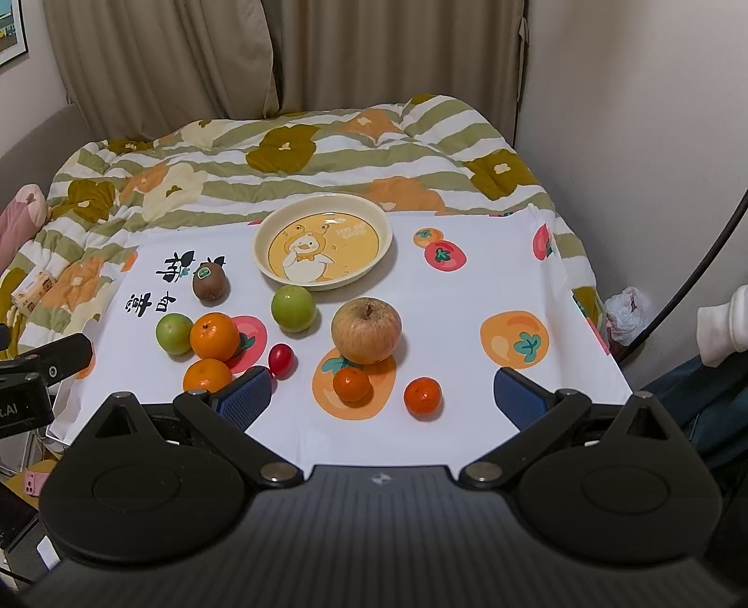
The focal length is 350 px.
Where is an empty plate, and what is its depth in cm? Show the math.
Pixel: (321, 207)
Endpoints: (255, 260), (390, 225)
Span in pixels = sqrt((390 - 255)**2 + (260 - 225)**2) = 139 px
True span ~ 19.8 cm
Depth = focal length * true span / span in pixels = 350 * 19.8 / 139 = 49.9 cm
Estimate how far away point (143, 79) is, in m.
1.13
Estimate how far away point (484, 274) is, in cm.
46.8
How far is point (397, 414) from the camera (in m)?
0.34
